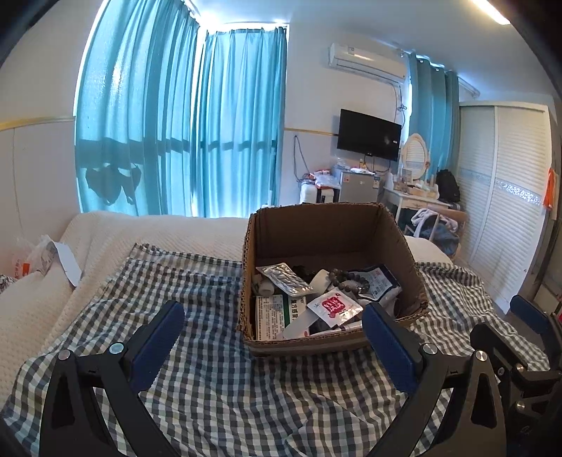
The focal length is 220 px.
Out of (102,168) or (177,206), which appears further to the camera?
(177,206)

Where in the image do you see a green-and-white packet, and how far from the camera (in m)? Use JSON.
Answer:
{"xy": [272, 315], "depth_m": 0.297}

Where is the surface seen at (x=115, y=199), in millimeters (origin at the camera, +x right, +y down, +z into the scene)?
(-843, -220, 918)

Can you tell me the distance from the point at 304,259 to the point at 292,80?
2.068 metres

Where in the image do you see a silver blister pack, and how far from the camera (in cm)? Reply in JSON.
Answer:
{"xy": [285, 278], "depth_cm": 33.5}

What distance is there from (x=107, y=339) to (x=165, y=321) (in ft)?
0.907

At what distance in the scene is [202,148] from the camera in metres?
2.037

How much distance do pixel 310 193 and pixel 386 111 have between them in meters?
1.320

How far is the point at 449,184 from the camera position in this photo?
6.044 ft

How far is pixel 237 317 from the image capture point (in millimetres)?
367

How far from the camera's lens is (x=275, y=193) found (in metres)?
2.219

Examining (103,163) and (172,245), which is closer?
(172,245)

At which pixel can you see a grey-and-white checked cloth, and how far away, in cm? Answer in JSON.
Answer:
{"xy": [218, 394], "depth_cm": 24.0}

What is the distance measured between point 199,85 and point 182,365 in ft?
7.812

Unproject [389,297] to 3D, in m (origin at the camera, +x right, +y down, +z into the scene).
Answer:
(0.175, 0.085, 0.285)

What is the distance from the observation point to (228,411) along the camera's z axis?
8.60 inches

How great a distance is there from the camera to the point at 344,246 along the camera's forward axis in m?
0.460

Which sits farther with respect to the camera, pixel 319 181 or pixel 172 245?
pixel 319 181

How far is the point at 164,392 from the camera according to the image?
21.2 cm

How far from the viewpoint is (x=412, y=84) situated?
5.113 feet
